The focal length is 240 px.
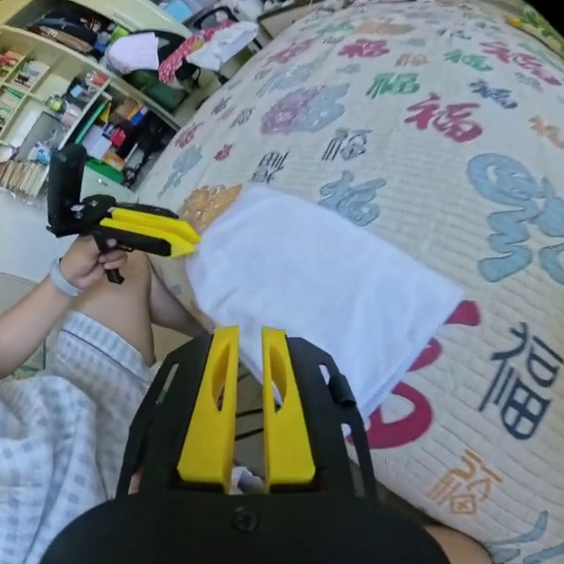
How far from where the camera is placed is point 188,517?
0.105ft

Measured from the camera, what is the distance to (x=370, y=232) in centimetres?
30.8

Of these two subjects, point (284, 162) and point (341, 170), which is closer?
point (341, 170)

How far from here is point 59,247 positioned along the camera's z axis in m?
2.07

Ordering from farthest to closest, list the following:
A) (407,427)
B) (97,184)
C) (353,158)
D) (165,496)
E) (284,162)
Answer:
(97,184) → (284,162) → (353,158) → (407,427) → (165,496)

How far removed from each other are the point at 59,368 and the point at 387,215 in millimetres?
585

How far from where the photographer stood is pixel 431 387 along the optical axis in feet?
0.68

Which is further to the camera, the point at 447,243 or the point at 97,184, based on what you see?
the point at 97,184

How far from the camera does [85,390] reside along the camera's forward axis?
0.28 metres

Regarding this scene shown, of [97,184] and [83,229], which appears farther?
[97,184]

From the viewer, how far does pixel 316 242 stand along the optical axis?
0.982ft

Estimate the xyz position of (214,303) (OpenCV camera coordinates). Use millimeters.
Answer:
(-89, 27, 311)

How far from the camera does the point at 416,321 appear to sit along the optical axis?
21.5cm

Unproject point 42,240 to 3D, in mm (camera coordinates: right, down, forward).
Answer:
(-2650, -663, 1870)

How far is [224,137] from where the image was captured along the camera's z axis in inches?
23.82

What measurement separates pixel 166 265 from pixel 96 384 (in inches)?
12.12

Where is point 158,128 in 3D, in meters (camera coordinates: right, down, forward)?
(-1.176, -1.662, 2.062)

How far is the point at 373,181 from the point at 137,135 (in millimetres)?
2848

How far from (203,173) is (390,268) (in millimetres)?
526

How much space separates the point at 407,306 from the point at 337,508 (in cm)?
21.9

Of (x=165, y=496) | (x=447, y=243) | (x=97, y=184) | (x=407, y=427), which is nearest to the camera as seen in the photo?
(x=165, y=496)

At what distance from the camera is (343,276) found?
0.876ft

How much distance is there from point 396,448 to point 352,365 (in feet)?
0.35
